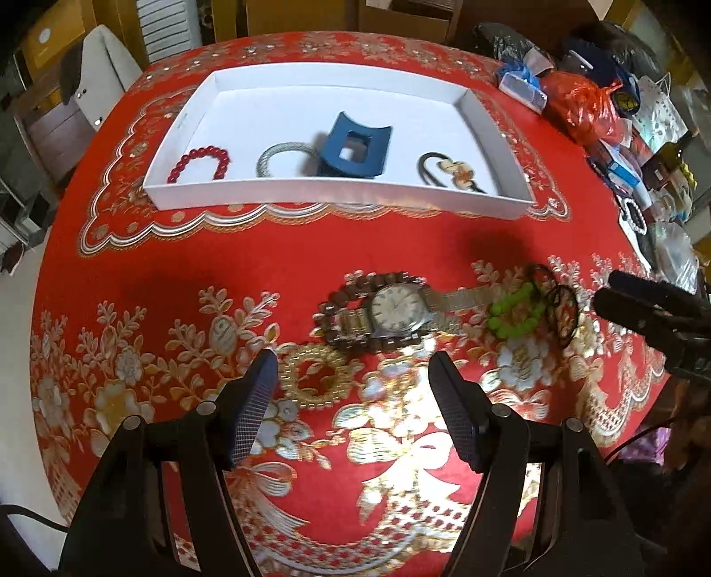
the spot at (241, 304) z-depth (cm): 17.2
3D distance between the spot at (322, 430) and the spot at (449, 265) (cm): 15.1
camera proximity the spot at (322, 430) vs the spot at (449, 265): spot at (322, 430)
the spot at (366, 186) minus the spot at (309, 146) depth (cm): -3.9
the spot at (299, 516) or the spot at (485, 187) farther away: spot at (485, 187)
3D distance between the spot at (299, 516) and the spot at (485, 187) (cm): 32.1
